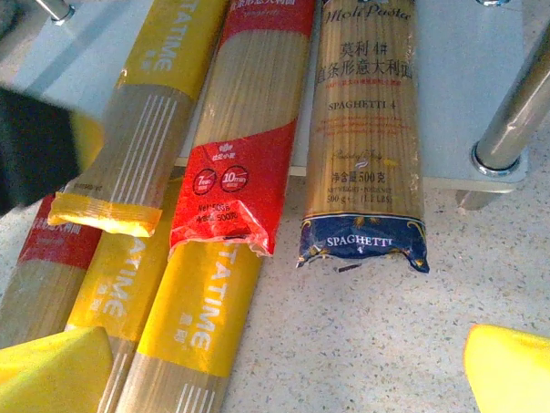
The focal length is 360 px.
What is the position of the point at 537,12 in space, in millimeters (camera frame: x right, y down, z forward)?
(265, -196, 355)

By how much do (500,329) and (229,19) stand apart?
324 mm

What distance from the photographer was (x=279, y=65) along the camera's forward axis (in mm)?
285

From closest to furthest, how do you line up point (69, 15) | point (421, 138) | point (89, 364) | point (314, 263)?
1. point (89, 364)
2. point (421, 138)
3. point (314, 263)
4. point (69, 15)

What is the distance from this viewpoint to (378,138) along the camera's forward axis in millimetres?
237

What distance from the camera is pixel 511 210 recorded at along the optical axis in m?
0.29

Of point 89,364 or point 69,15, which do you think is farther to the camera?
point 69,15

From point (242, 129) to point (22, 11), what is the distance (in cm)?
53.8

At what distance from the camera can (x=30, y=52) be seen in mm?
415

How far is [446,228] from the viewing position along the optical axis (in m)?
0.29

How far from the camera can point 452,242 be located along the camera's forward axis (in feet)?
0.94

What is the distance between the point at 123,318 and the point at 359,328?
193mm

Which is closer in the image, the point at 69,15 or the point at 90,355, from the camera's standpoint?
the point at 90,355

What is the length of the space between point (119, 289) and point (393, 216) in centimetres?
23.1

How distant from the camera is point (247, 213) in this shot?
0.24 meters

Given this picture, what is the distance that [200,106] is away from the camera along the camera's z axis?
31.0 cm

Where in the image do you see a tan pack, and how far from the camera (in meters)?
[366, 135], 0.239 meters

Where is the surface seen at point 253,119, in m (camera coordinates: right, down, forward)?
(-0.016, -0.064, 0.266)

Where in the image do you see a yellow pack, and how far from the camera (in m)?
(138, 118), 0.298 m

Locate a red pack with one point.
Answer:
(252,107)
